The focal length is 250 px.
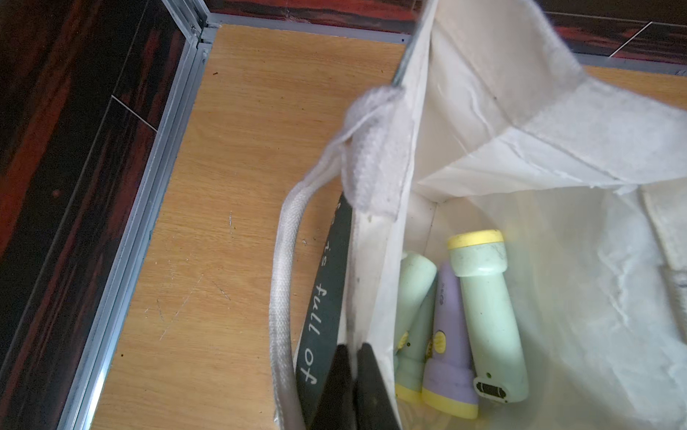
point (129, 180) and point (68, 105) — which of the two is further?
point (129, 180)

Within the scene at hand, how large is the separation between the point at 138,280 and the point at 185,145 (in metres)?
0.180

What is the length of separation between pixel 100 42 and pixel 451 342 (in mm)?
500

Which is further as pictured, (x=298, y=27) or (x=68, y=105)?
(x=298, y=27)

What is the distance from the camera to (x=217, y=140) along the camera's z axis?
0.359 metres

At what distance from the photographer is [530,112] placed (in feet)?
0.322

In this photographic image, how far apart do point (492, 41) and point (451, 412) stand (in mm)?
233

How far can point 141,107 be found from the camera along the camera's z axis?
14.33 inches

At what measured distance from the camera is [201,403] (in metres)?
0.284

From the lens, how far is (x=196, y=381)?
28.9cm

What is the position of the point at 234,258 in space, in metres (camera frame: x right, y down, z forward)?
(-0.139, 0.052, 0.317)

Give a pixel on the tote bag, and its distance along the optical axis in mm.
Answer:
(521, 108), 99 mm

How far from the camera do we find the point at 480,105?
0.108m

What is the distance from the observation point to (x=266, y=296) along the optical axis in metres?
0.305

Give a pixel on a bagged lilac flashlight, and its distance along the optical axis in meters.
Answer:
(446, 338), 0.214 meters

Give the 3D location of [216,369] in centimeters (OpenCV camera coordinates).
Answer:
(-14.8, 17.0, 29.0)

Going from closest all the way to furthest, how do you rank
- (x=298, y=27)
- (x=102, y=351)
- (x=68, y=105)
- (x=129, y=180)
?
(x=68, y=105)
(x=102, y=351)
(x=129, y=180)
(x=298, y=27)

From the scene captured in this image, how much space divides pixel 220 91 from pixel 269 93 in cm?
7.5

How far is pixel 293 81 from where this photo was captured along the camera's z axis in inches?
14.79
